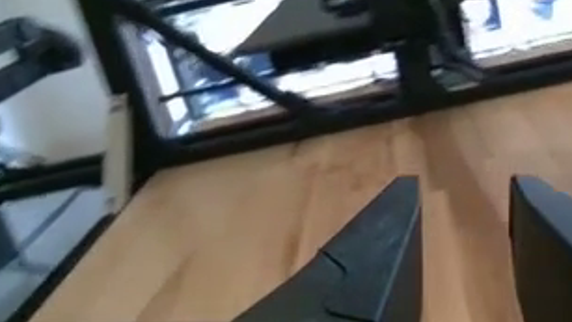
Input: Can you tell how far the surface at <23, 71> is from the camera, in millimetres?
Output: Its depth is about 856 millimetres.
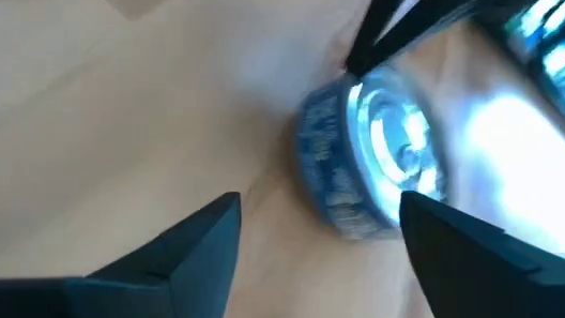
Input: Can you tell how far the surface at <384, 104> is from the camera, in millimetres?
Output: Its depth is about 167 millimetres.
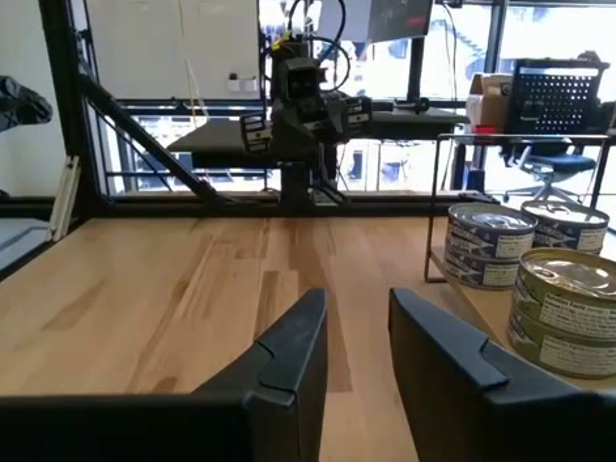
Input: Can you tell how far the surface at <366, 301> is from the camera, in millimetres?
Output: Its depth is about 482 millimetres.
